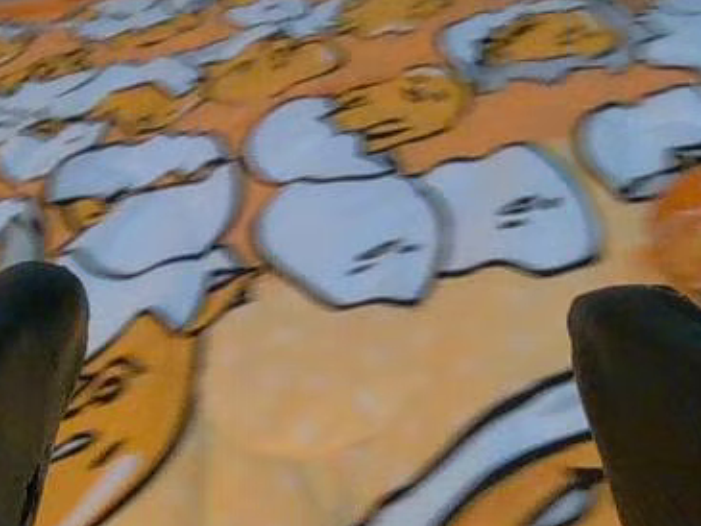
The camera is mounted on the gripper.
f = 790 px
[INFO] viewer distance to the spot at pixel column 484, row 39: 65.5 cm
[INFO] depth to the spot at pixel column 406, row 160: 49.6 cm
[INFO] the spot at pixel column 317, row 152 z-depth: 52.4 cm
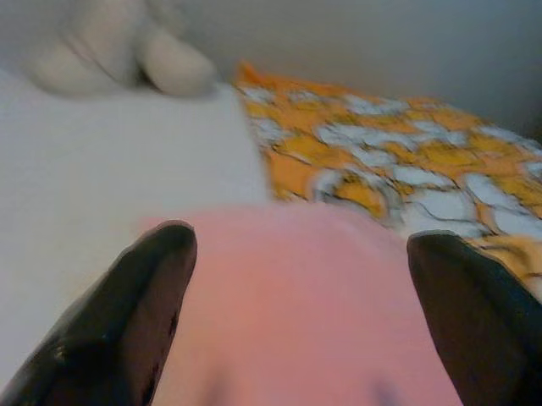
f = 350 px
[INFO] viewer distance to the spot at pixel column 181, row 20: 93.4 cm
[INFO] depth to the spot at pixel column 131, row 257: 7.7 cm
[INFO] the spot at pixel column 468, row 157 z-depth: 80.7 cm
